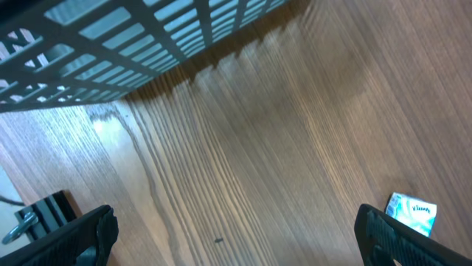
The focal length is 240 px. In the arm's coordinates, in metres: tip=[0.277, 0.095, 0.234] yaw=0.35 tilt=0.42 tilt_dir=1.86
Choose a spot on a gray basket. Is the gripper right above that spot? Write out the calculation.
Gray basket: at (85, 48)
Spot straight below the gripper: (231, 151)
Error right in the picture ≈ -0.085 m
Error up in the picture ≈ 0.081 m
Picture right, in the arm's axes = (cos(yaw), sin(yaw)) = (cos(0.35), sin(0.35)) = (0.939, 0.343)
Picture up, in the arm's axes = (-sin(yaw), cos(yaw)) = (-0.343, 0.939)
Move = error right × picture right + error up × picture up = -0.085 × (0.939, 0.343) + 0.081 × (-0.343, 0.939) = (-0.108, 0.047) m
Target = tip + move = (0.277, 0.095) + (-0.108, 0.047) = (0.169, 0.142) m
Distance to move = √((-0.108)² + 0.047²) = 0.118 m
Lined up (within 0.02 m)? 0.118 ≥ 0.02, so no
